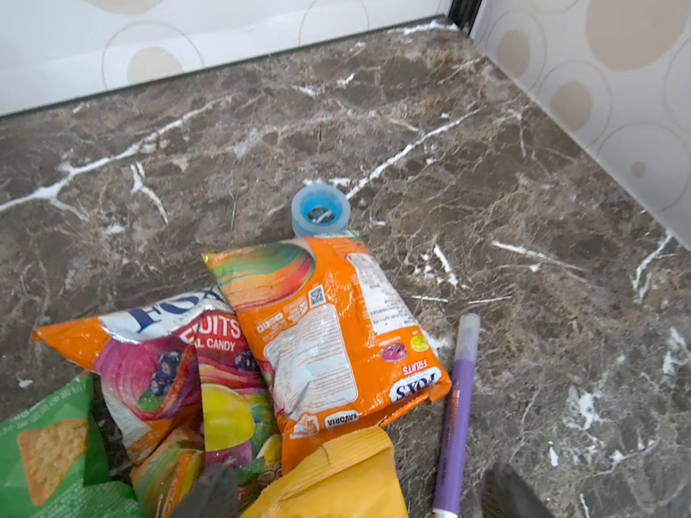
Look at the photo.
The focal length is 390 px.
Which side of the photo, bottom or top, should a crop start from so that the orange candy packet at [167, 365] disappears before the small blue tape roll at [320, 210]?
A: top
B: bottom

B

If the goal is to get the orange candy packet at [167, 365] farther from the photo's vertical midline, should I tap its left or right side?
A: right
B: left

A

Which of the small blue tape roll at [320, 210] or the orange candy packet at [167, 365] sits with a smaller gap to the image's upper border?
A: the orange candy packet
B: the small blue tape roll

B

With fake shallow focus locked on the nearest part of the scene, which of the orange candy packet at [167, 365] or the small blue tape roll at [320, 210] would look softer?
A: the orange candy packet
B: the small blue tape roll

B

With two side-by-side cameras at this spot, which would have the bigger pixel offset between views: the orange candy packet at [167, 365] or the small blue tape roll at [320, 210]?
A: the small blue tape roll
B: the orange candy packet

B

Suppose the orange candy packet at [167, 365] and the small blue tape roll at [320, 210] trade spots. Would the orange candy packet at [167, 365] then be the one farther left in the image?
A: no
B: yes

A

